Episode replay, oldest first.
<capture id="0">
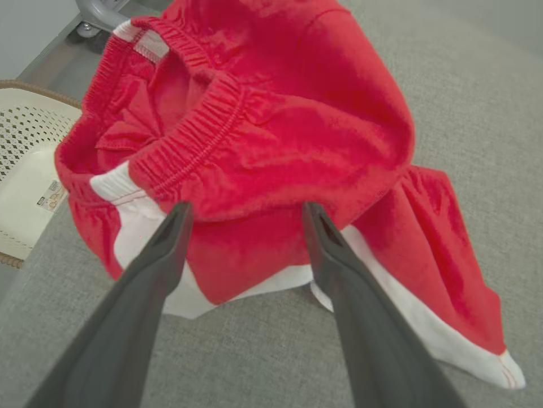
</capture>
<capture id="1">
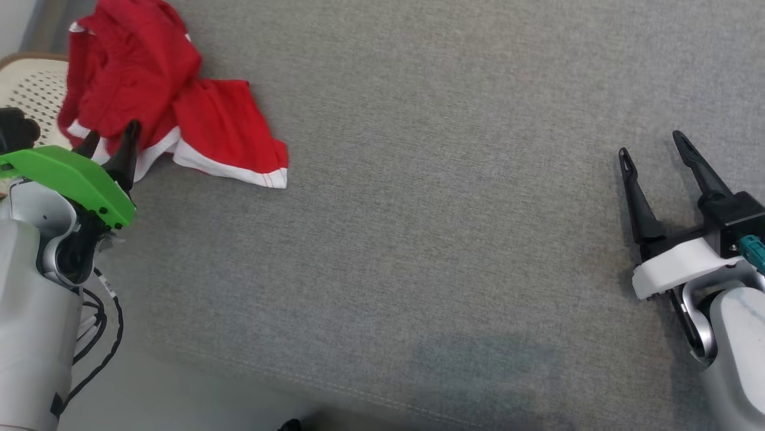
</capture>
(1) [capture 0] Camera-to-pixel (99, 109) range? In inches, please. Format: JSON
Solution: {"estimate_in": 6.8}
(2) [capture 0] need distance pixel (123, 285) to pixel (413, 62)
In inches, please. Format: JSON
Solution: {"estimate_in": 10.7}
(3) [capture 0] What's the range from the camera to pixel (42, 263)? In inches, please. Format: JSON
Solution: {"estimate_in": 5.8}
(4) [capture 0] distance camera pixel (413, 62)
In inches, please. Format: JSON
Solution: {"estimate_in": 9.4}
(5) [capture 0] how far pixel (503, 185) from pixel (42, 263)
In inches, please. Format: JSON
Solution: {"estimate_in": 12.0}
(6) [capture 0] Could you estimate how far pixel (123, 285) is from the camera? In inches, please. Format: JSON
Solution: {"estimate_in": 2.6}
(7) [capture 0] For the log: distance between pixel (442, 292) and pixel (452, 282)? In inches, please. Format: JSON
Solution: {"estimate_in": 0.7}
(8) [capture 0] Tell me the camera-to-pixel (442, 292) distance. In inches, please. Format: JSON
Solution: {"estimate_in": 4.7}
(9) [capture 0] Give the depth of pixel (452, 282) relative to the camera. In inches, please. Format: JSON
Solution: {"estimate_in": 5.3}
